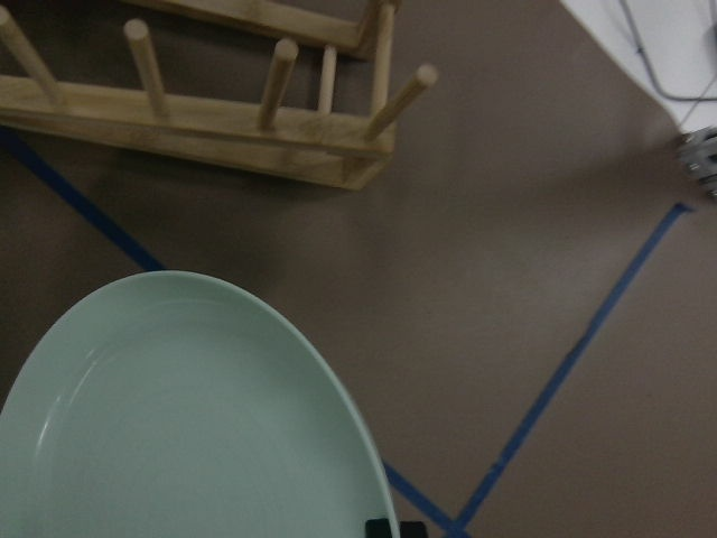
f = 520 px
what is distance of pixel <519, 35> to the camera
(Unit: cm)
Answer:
It's roughly 42.8 cm from the lens.
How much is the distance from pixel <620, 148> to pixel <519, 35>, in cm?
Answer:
Approximately 12.8 cm.
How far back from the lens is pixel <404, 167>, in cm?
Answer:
The camera is 38.9 cm from pixel <404, 167>.
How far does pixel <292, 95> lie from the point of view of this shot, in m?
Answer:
It's roughly 0.371 m from the lens.
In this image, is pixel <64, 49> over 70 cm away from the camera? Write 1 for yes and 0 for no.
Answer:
0
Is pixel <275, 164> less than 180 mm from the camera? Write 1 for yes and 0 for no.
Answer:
0
